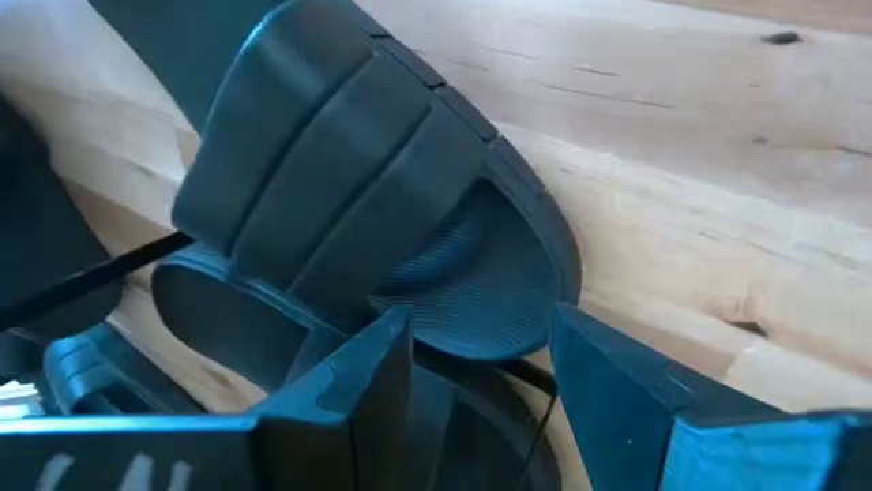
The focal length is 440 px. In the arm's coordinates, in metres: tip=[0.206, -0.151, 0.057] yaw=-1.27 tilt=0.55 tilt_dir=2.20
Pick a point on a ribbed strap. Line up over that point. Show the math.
Ribbed strap: pixel (314, 150)
Going straight down, the gripper lands at: (552, 235)
Gap right in the image ≈ -0.067 m
Gap up in the image ≈ 0.028 m
Image right, in the arm's axes = (cos(yaw), sin(yaw)) = (cos(-1.27), sin(-1.27)) = (0.296, -0.955)
Image up, in the arm's axes = (-sin(yaw), cos(yaw)) = (0.955, 0.296)
Move = gap right · image right + gap up · image up = -0.067 · (0.296, -0.955) + 0.028 · (0.955, 0.296) = (0.007, 0.072) m
New position = tip + move = (0.206, -0.151) + (0.007, 0.072) = (0.213, -0.079) m
Length of the move = √(0.007² + 0.072²) = 0.072 m
Already lined up (within 0.02 m)? 0.072 ≥ 0.02, so no
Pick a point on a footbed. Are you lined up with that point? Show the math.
Footbed: pixel (476, 300)
Going straight down, the gripper lands at: (552, 235)
Gap right in the image ≈ -0.023 m
Gap up in the image ≈ -0.031 m
Image right, in the arm's axes = (cos(yaw), sin(yaw)) = (cos(-1.27), sin(-1.27)) = (0.296, -0.955)
Image up, in the arm's axes = (-sin(yaw), cos(yaw)) = (0.955, 0.296)
Move = gap right · image right + gap up · image up = -0.023 · (0.296, -0.955) + (-0.031) · (0.955, 0.296) = (-0.036, 0.013) m
New position = tip + move = (0.206, -0.151) + (-0.036, 0.013) = (0.170, -0.138) m
Length of the move = √((-0.036)² + 0.013²) = 0.038 m
Lined up (within 0.02 m)? 0.038 ≥ 0.02, so no
